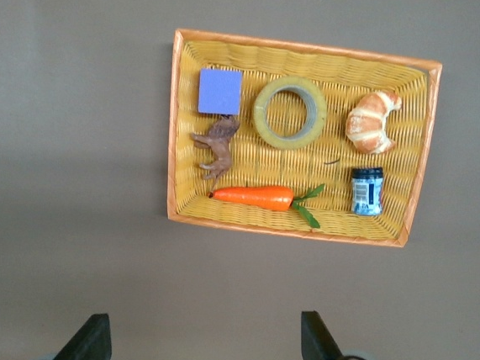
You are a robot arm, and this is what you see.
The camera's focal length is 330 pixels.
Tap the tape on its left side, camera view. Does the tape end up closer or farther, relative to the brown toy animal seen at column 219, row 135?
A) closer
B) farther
B
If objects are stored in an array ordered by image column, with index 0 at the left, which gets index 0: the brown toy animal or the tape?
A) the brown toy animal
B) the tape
A
